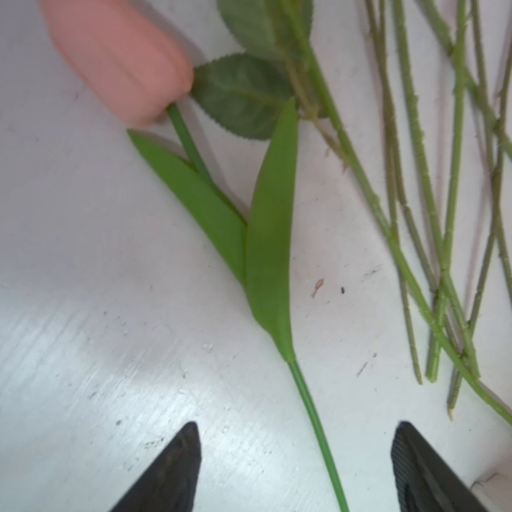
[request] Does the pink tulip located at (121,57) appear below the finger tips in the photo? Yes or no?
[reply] No
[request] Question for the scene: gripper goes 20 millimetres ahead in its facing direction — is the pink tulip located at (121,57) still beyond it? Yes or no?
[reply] Yes
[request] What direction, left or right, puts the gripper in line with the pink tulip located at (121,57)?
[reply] Left
